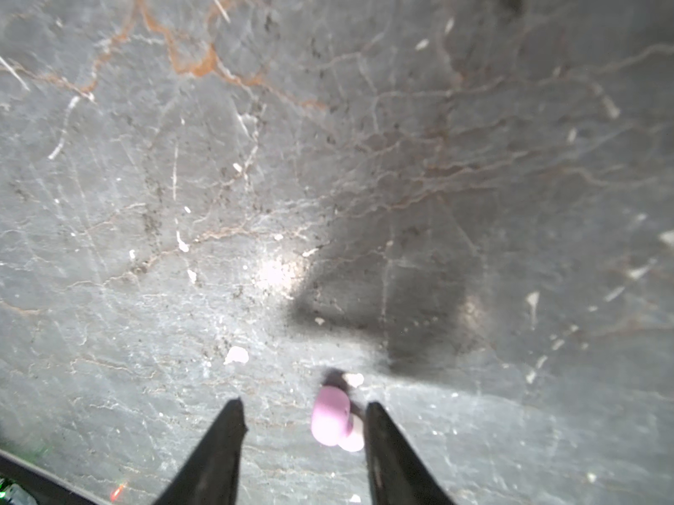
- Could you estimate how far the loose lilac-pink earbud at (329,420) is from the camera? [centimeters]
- Around 10.8 cm.
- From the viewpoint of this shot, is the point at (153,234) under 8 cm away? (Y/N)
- N
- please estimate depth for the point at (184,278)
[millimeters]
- About 112 mm from the camera.
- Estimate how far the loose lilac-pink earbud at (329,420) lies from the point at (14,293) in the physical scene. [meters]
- ~0.190 m
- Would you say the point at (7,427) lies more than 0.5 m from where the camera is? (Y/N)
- N
